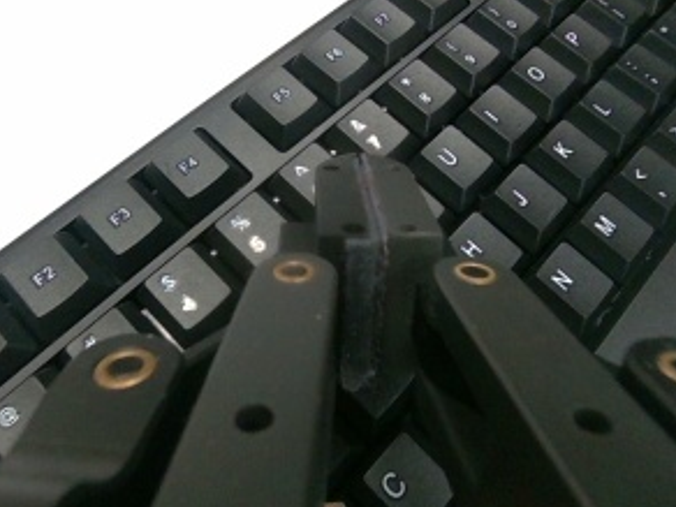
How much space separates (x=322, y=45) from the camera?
0.420ft

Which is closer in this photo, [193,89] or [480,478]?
[480,478]

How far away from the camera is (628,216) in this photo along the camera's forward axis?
119 mm

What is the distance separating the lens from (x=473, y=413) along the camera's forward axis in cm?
7.3

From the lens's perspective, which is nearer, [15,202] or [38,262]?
[38,262]

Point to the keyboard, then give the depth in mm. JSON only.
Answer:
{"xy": [526, 142], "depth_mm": 128}

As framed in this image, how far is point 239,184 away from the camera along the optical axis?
0.381ft

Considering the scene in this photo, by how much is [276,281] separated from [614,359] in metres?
0.076

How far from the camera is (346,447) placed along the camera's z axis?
95mm

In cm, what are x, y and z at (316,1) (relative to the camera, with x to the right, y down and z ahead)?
(-0.7, -8.3, 16.2)

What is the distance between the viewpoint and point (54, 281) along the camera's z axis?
0.327 feet

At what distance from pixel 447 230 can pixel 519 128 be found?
3.3 cm

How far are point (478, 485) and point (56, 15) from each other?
0.557 feet

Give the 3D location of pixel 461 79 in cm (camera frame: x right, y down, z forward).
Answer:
(3.2, -4.5, 13.1)

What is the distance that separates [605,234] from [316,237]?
7.4 cm

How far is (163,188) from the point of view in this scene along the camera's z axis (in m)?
0.113

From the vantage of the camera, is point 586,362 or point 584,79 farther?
point 584,79

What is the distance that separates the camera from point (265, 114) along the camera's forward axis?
120 millimetres
